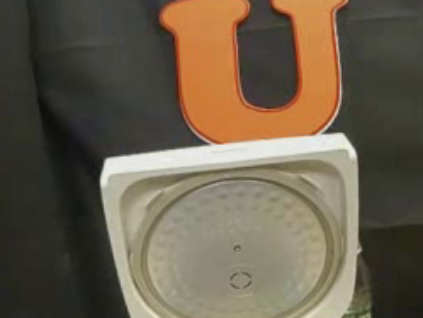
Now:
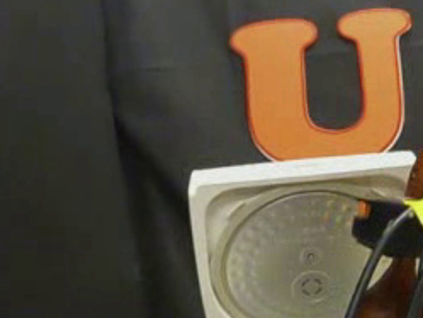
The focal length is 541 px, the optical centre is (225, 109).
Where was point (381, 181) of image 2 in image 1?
[310, 166]
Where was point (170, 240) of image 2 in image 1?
[101, 229]
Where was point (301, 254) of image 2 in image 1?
[227, 245]
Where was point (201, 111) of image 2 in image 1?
[130, 91]
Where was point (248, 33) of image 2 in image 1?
[179, 9]
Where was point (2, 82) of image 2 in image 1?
out of view
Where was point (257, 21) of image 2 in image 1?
out of view
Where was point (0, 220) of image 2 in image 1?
out of view
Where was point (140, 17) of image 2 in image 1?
out of view
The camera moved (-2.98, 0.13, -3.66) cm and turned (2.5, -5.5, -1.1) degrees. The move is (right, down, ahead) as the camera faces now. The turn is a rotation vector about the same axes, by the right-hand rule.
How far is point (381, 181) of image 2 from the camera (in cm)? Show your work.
Match in image 1: (310, 166)
Lens distortion: too large to triangulate
Depth by eye ≈ 48.4 cm
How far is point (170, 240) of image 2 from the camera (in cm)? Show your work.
Match in image 1: (101, 229)
Lens distortion: too large to triangulate
Depth by eye ≈ 94.8 cm
